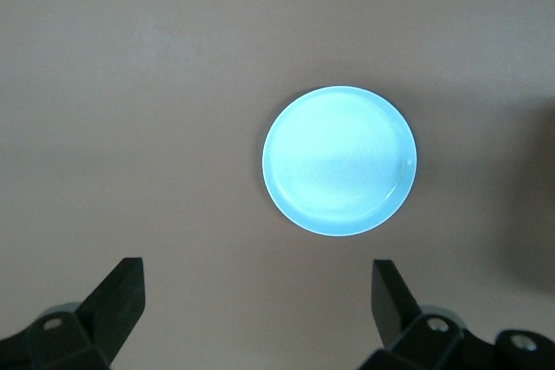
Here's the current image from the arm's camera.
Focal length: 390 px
Question: In order to align with the blue plate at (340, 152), should the arm translate left or right?
Answer: Right

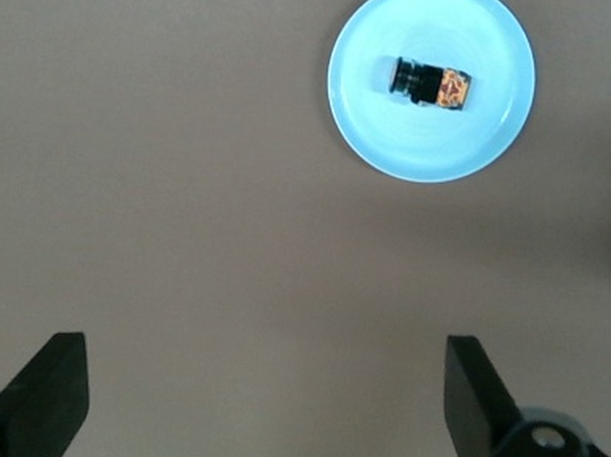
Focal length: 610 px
Question: In order to align with the light-blue plate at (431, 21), should the arm translate left or right?
Answer: Right

